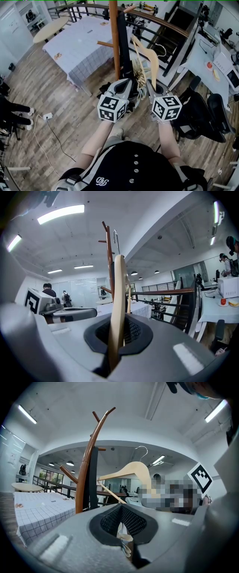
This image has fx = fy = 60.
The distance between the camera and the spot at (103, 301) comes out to 221 cm.
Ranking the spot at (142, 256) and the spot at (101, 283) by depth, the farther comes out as the spot at (101, 283).
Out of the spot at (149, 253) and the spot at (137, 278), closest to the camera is the spot at (149, 253).
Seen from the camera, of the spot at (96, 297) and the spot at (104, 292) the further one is the spot at (104, 292).
